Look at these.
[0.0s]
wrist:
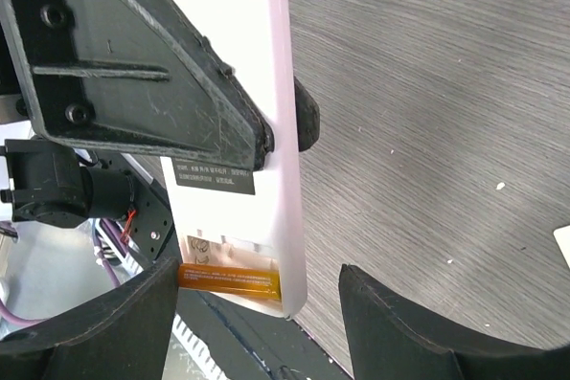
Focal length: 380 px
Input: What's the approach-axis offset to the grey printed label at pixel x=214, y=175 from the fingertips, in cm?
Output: 0.9 cm
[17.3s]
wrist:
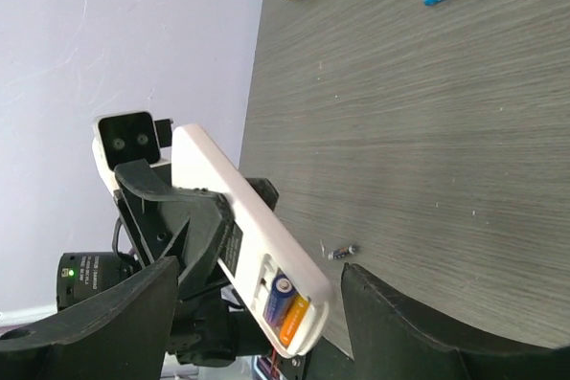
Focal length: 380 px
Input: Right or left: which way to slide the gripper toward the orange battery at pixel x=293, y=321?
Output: right
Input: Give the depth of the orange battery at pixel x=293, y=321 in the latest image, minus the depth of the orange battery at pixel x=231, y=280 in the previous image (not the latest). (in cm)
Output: 2.6 cm
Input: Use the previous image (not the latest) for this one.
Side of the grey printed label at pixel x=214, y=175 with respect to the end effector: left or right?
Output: left
